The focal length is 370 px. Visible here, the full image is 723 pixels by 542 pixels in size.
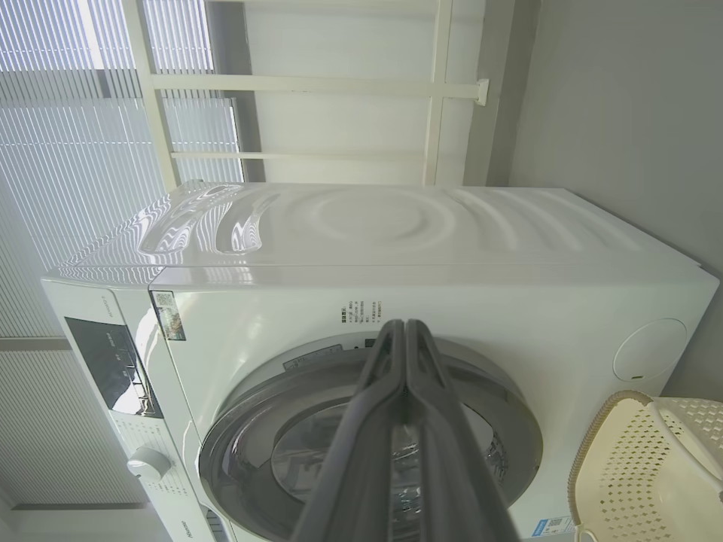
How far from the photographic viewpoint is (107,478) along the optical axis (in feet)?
6.79

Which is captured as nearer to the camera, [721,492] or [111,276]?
[721,492]

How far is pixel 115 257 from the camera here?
47.5 centimetres

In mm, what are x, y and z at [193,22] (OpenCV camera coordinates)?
(-527, -784, 1250)

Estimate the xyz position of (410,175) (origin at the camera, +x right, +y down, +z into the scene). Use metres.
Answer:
(0.184, -0.366, 1.432)

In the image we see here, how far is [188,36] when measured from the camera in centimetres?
126.8

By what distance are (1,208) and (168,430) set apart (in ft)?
5.07

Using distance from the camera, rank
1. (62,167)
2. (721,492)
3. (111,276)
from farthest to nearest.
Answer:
1. (62,167)
2. (111,276)
3. (721,492)

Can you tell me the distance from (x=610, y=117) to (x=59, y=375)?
2.31 m

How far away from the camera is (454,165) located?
139.3 centimetres

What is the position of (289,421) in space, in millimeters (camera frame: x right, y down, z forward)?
(-96, 199, 483)

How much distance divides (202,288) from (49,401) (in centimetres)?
204.9

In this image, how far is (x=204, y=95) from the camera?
1332 millimetres

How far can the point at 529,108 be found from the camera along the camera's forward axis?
1.03 meters

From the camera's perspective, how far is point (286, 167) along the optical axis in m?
1.44

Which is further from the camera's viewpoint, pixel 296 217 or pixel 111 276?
pixel 296 217

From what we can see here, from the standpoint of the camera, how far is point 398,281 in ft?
1.40

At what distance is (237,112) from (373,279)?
3.818 ft

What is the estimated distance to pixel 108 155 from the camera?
1.43 metres

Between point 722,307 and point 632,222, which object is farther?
point 632,222

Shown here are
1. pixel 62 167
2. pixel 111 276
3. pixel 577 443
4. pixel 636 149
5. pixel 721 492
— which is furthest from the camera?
pixel 62 167

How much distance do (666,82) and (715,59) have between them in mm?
85

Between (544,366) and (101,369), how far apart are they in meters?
0.58
